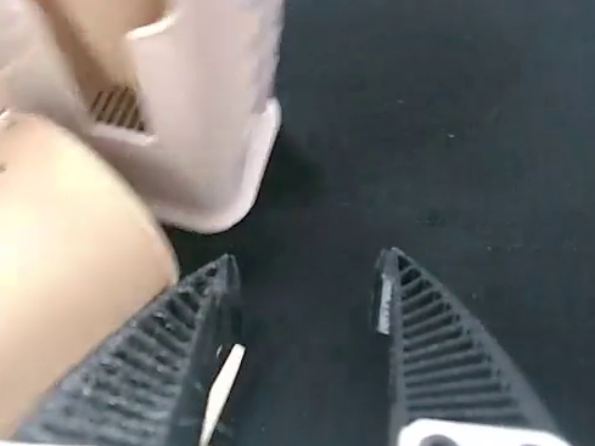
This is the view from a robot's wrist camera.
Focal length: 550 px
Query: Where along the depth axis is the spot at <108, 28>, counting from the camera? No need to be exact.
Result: 14 cm
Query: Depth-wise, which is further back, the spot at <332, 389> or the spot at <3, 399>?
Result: the spot at <332, 389>
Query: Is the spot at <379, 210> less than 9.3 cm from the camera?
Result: no
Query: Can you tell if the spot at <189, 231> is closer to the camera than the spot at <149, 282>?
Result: no
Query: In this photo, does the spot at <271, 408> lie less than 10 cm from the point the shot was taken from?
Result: no
